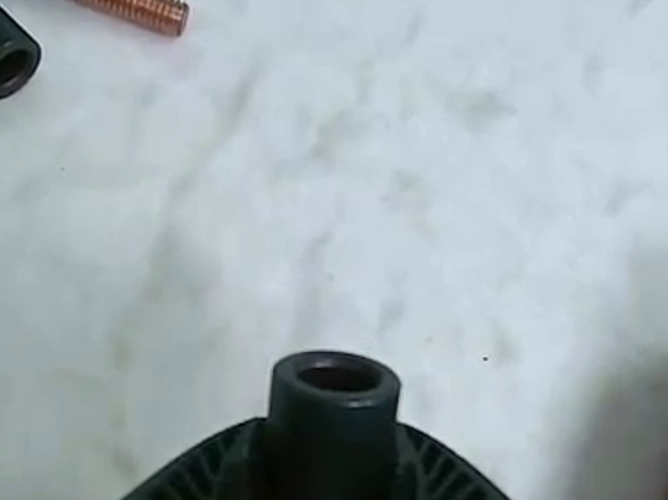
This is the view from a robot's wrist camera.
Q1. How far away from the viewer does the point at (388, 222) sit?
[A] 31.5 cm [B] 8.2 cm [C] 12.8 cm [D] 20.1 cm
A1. [D] 20.1 cm

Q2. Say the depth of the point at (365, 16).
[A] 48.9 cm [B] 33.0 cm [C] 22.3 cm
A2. [C] 22.3 cm

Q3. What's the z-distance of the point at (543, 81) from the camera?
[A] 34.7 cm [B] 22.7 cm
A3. [B] 22.7 cm

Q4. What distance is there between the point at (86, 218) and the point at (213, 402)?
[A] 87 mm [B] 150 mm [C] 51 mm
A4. [C] 51 mm

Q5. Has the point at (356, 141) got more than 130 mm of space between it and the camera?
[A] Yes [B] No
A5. [A] Yes

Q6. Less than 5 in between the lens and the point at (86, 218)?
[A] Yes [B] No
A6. [B] No

